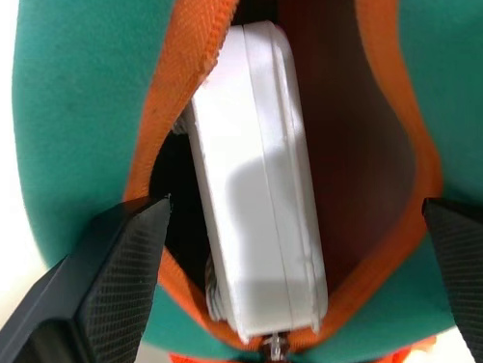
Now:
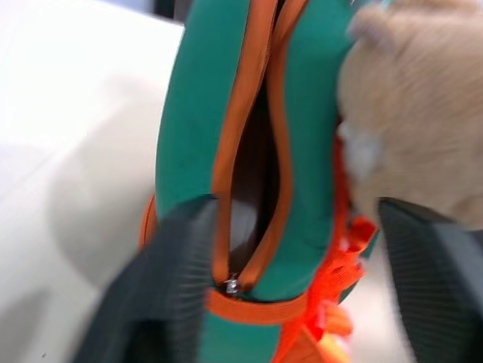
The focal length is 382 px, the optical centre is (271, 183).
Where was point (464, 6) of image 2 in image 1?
out of view
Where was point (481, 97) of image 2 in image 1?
out of view
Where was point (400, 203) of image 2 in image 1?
on the gripper
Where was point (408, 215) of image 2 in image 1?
on the gripper
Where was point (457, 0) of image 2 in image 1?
out of view
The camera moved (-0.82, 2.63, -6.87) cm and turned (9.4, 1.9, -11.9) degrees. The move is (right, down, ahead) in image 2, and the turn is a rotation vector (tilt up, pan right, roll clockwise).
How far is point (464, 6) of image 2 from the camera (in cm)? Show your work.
Match in image 1: out of view, so can't triangulate
Depth by eye ≈ 11.3 cm
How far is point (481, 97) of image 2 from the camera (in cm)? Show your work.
Match in image 1: out of view, so can't triangulate
Depth by eye ≈ 10.0 cm
